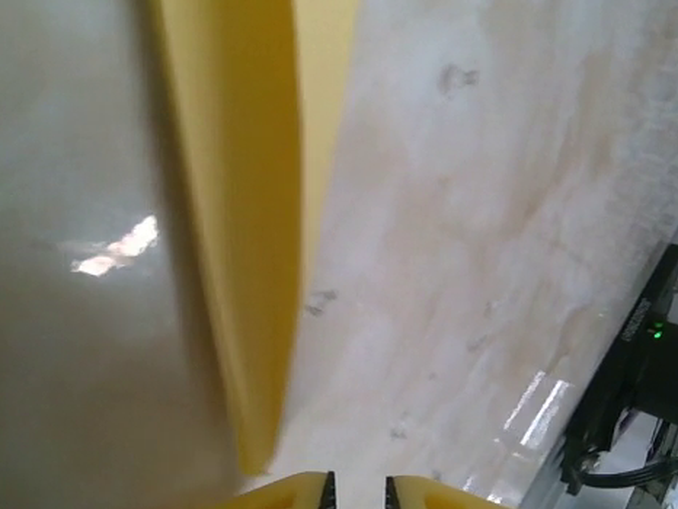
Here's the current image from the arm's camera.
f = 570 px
Prompt: Check whether the distance from the camera to the sheet located at (252,201) exceeds 3 centimeters.
[A] No
[B] Yes
Response: B

Prompt: What's the length of the vector from the point at (633,157) to the sheet located at (252,201)?
[A] 6 centimeters
[B] 22 centimeters
[C] 12 centimeters
Response: B

Prompt: depth of the point at (128,118)
[A] 3 centimeters
[B] 11 centimeters
[C] 6 centimeters
[D] 21 centimeters
Response: C

Prompt: How far back from the lens is the point at (496,320)?
[A] 8 centimeters
[B] 17 centimeters
Response: B

